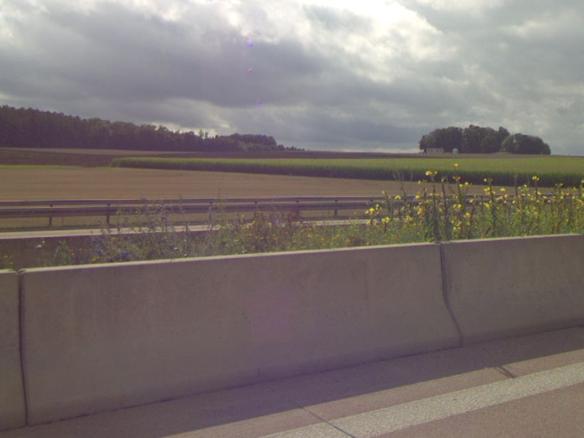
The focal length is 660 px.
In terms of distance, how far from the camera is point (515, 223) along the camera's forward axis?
282 inches

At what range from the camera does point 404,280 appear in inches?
221

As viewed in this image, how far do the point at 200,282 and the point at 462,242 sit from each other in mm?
2620

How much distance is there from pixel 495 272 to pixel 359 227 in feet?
4.32

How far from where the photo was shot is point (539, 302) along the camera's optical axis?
640 cm

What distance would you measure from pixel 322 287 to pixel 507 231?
10.4ft

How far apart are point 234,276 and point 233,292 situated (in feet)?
0.36

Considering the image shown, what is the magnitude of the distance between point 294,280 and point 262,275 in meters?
0.29

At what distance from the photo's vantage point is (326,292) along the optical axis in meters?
5.15

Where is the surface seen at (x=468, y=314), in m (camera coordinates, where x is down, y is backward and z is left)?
(0.78, -5.85, -1.52)

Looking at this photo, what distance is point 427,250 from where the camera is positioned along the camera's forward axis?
229 inches

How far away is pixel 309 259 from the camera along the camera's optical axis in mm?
5093

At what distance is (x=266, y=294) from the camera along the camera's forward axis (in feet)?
15.9

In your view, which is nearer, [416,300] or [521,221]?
[416,300]

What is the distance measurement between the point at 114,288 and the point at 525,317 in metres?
3.91

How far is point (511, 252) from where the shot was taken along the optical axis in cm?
639

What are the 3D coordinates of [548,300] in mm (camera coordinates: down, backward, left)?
(734, -6462, -2435)

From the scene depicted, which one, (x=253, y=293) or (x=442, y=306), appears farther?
(x=442, y=306)

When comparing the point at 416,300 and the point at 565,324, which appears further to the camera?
the point at 565,324

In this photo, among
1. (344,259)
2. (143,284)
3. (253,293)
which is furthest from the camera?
(344,259)

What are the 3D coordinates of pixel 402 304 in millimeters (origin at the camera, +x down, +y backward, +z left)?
(675, -5577, -912)

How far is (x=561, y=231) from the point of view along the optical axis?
6.81m

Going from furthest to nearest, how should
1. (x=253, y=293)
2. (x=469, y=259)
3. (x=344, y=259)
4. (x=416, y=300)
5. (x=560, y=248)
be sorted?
1. (x=560, y=248)
2. (x=469, y=259)
3. (x=416, y=300)
4. (x=344, y=259)
5. (x=253, y=293)
